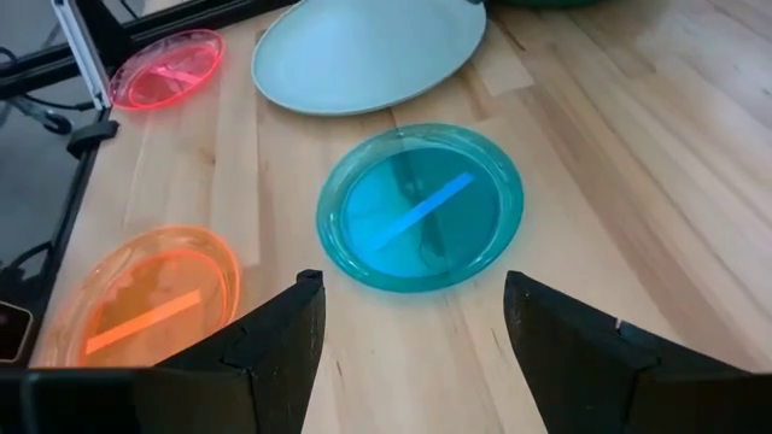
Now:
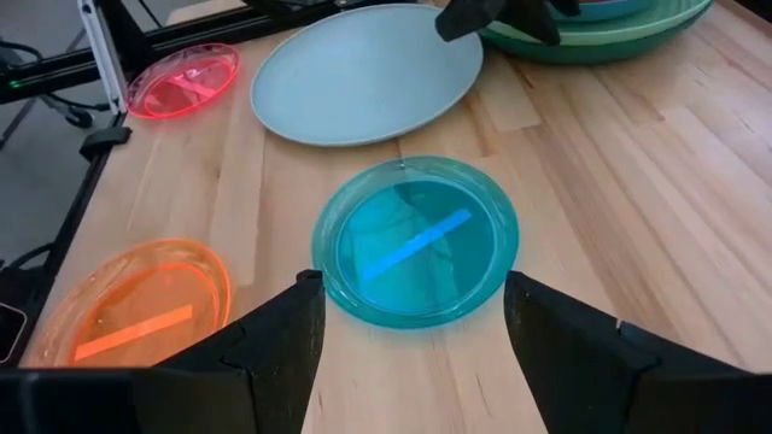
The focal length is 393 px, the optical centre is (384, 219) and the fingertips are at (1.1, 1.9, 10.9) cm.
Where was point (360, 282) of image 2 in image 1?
[369, 251]
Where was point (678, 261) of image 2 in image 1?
[681, 205]
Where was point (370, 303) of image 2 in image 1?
[381, 270]
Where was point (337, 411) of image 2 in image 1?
[356, 377]
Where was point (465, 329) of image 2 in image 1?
[477, 286]
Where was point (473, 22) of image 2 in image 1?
out of view
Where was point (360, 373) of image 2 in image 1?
[375, 338]
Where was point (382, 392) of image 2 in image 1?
[400, 354]
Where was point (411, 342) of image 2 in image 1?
[425, 304]
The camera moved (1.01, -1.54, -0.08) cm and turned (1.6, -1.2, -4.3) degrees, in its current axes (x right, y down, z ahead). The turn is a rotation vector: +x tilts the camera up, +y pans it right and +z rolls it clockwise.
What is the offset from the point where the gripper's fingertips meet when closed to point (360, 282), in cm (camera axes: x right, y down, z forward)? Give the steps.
Same point in image 1: (369, 251)
Lens distortion: small
Without the rotation = (369, 251) rotated by (-1.6, 1.2, 4.3) degrees = (374, 261)
Disparity in y = 261 − 282 = -21 px
Pixels from centre = 261 − 219 = 42 px
Depth = (focal length × move down − pixels from centre × move ahead) ÷ disparity = (393 × (-1.54) − 42 × (-0.08)) ÷ (-21) = (-605.22 − (-3.36)) ÷ (-21) = -601.86 ÷ (-21) = 28.7 cm
Right of the camera = (x − centre x) × depth ÷ focal length = (360 − 384) × 28.7 ÷ 393 = -1.8 cm
Down from the camera = (y − centre y) × depth ÷ focal length = (282 − 219) × 28.7 ÷ 393 = 4.6 cm
Offset = (right, down, depth) − fingertips = (-1.8, 4.6, 28.7) − (1.1, 1.9, 10.9) = (-2.9, 2.7, 17.8) cm
Between the fingers? no
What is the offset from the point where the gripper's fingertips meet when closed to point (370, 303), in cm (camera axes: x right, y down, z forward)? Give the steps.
Same point in image 1: (381, 270)
Lens distortion: small
Without the rotation = (381, 270) rotated by (-1.6, 1.2, 4.3) degrees = (385, 281)
Disparity in y = 281 − 303 = -22 px
Pixels from centre = 281 − 219 = 62 px
Depth = (focal length × move down − pixels from centre × move ahead) ÷ disparity = (393 × (-1.54) − 62 × (-0.08)) ÷ (-22) = (-605.22 − (-4.96)) ÷ (-22) = -600.26 ÷ (-22) = 27.3 cm
Right of the camera = (x − centre x) × depth ÷ focal length = (370 − 384) × 27.3 ÷ 393 = -1.0 cm
Down from the camera = (y − centre y) × depth ÷ focal length = (303 − 219) × 27.3 ÷ 393 = 5.8 cm
Offset = (right, down, depth) − fingertips = (-1.0, 5.8, 27.3) − (1.1, 1.9, 10.9) = (-2.1, 3.9, 16.4) cm
Between the fingers? no
